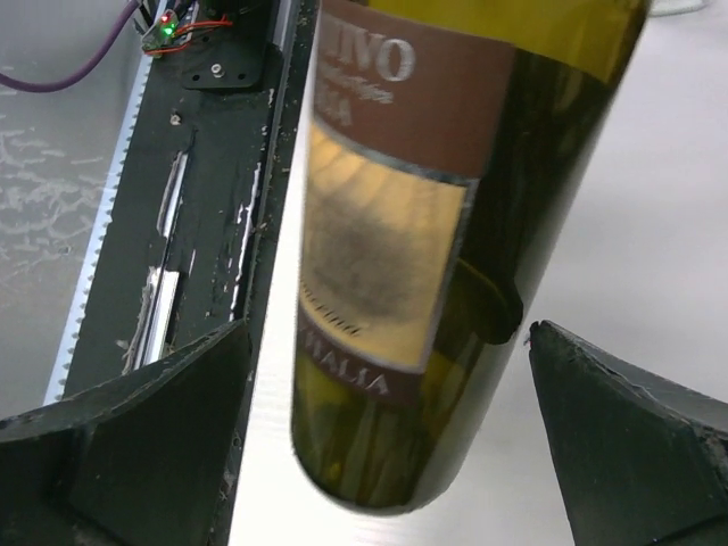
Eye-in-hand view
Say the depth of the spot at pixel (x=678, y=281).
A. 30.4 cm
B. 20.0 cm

A

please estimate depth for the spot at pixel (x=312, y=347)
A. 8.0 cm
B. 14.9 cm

B

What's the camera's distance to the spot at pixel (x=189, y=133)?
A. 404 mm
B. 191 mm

A

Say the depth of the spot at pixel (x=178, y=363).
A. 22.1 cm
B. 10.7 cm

B

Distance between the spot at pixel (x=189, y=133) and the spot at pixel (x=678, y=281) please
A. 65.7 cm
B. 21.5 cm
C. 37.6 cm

C

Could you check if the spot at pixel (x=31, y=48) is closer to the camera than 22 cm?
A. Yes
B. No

B

